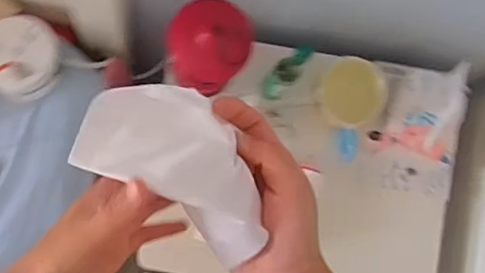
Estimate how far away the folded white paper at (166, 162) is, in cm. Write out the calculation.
Edges: (83, 117), (268, 242)
Actual size ≈ 13.1 cm
Size in the image = √((268 − 83)² + (242 − 117)²) = 223 px
Focal length ≈ 540 px
Distance = focal length × actual size / size in the image = 540 × 13.1 / 223 = 31.7 cm
